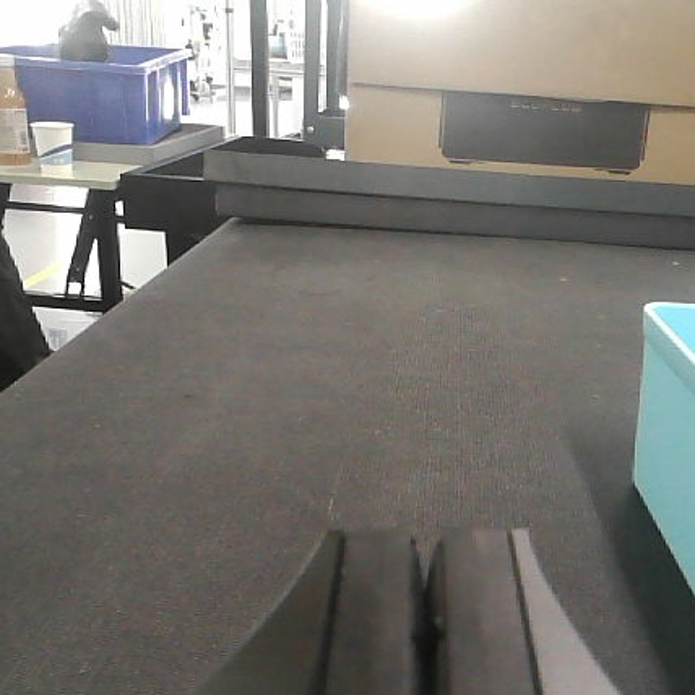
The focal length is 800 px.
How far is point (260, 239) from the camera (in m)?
0.921
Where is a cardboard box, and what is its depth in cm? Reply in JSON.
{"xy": [393, 122], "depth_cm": 94.5}
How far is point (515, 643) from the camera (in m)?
0.084
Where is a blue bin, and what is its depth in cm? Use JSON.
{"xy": [127, 98], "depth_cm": 146.3}
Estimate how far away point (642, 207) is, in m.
0.937
